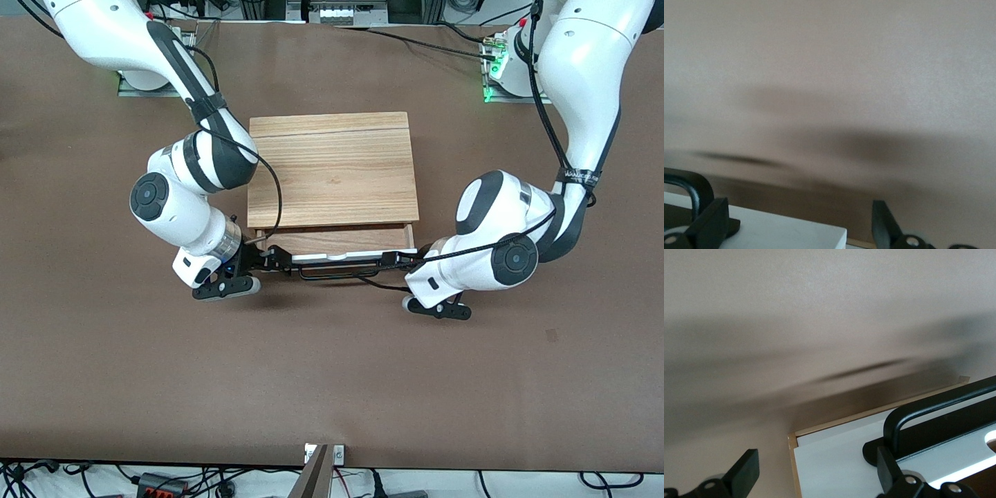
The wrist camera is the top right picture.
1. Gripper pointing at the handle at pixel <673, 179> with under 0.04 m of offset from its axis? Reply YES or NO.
NO
